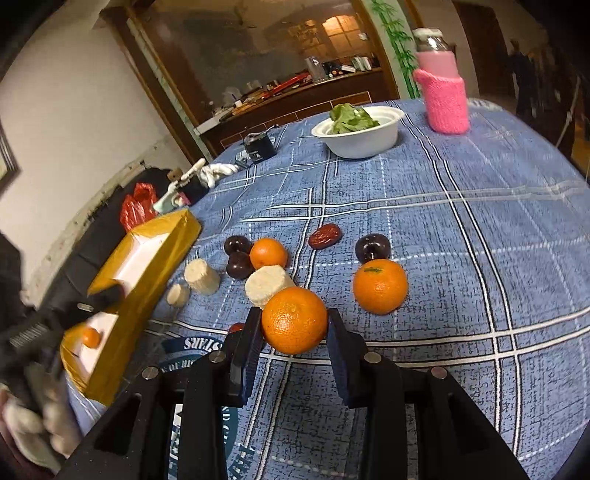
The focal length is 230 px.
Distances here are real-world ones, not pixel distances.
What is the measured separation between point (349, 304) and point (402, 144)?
0.868 ft

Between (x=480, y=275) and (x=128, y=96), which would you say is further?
(x=128, y=96)

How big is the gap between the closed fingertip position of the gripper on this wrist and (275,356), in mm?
44

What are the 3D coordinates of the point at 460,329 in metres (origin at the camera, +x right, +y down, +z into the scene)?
(0.107, 0.047, 0.107)

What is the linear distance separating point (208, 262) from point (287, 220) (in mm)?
110

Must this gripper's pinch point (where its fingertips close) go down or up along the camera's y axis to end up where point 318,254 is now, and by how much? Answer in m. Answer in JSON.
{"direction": "up", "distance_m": 0.037}

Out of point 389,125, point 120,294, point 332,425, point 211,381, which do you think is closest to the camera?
point 211,381

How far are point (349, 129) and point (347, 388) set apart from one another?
31.9 cm

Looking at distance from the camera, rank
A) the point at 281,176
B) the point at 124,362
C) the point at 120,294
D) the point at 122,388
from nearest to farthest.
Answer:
the point at 120,294 → the point at 122,388 → the point at 124,362 → the point at 281,176

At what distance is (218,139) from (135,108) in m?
0.876

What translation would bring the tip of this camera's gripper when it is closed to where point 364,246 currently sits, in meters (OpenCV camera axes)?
(0.054, -0.043, 0.034)

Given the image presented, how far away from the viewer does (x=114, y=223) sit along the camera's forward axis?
1034 millimetres

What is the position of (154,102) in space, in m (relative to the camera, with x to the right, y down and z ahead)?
(-1.005, -1.122, 1.146)

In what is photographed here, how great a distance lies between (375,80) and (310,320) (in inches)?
45.98

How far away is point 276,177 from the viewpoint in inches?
14.18

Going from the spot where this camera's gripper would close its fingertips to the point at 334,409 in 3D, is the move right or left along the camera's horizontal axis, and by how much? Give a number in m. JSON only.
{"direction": "right", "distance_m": 0.024}

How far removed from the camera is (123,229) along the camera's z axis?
3.491 ft

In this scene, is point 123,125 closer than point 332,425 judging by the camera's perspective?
No

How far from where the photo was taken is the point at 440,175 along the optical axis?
0.211m

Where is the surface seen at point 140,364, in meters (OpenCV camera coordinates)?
(-0.169, 0.122, 0.191)

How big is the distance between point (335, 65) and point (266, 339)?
1.298 metres

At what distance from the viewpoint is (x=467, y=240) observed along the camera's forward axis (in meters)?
0.146

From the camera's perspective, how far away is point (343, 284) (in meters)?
0.171

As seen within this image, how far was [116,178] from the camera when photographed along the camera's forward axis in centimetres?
117.5

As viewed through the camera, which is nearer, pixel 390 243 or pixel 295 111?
pixel 390 243

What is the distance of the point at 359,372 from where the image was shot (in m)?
0.071

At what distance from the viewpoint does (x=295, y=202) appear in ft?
0.916
